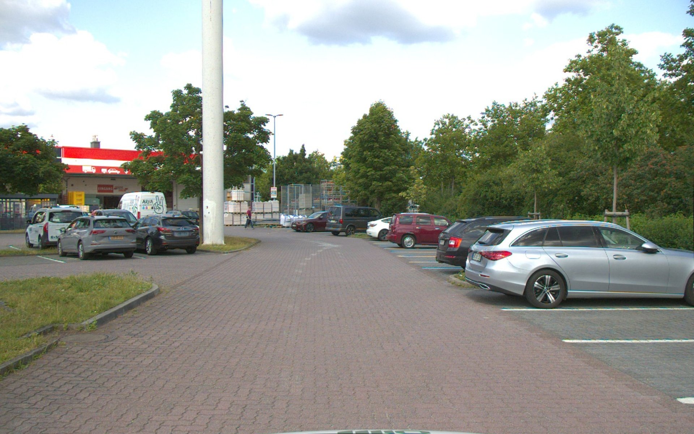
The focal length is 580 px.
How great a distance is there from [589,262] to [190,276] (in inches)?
359

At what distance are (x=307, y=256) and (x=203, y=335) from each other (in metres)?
13.6

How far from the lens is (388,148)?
47.7m

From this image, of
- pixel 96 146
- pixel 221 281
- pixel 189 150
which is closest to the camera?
pixel 221 281

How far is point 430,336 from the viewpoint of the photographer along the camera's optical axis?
743cm

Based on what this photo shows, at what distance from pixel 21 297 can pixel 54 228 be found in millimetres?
15693

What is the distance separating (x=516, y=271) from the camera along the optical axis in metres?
9.91

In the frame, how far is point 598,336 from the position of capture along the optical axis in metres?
7.63

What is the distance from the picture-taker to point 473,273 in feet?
34.6

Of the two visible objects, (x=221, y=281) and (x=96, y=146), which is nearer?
(x=221, y=281)

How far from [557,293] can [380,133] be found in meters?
37.3

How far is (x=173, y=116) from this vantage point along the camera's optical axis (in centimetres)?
2575

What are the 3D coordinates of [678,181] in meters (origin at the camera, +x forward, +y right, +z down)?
(22.15, 12.38, -1.18)

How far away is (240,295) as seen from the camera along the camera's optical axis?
10.9 metres

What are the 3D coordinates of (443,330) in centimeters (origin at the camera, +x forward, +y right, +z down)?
(796, 124, 151)

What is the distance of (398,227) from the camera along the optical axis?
87.9 feet

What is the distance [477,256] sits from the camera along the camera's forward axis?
10.8m

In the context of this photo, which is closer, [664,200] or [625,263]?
[625,263]

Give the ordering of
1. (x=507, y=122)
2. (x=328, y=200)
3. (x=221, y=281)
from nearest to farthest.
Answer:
1. (x=221, y=281)
2. (x=507, y=122)
3. (x=328, y=200)

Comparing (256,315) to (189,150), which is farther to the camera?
(189,150)

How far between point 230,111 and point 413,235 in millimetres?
10433

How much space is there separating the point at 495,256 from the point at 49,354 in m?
6.91

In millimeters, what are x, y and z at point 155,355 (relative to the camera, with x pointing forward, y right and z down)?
(6419, -2167, 1489)
